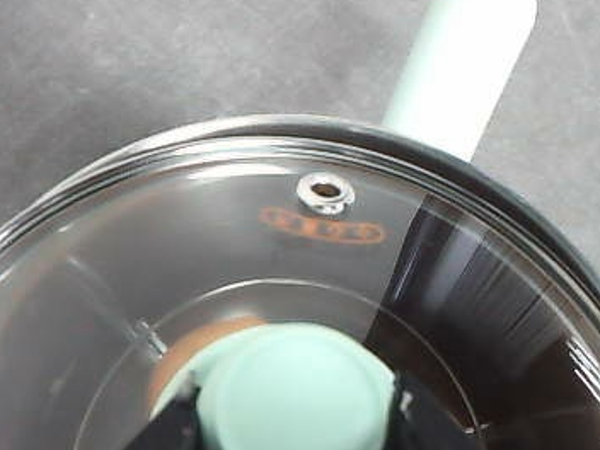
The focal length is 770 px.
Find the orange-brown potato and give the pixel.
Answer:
(186,353)

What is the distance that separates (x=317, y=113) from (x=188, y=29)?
74 millimetres

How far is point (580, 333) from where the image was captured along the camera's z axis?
0.173m

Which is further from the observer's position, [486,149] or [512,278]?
[486,149]

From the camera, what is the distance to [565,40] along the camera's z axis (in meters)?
0.372

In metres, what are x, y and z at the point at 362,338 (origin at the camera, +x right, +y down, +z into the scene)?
(0.016, 0.029, 0.198)

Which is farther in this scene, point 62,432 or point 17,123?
point 17,123

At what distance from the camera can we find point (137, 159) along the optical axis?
174 mm

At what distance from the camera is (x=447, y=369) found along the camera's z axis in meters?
0.195

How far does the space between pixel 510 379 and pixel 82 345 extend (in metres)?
0.102

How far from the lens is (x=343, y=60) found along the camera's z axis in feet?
1.183

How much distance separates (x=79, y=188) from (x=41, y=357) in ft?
0.129

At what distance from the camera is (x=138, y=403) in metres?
0.191

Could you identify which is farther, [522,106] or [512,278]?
[522,106]

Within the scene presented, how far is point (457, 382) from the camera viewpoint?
0.195m

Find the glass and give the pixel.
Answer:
(80, 323)

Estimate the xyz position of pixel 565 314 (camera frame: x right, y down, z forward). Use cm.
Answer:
(6.0, 2.0, 17.5)

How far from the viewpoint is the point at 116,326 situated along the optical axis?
0.185 m

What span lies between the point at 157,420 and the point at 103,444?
8.9 centimetres
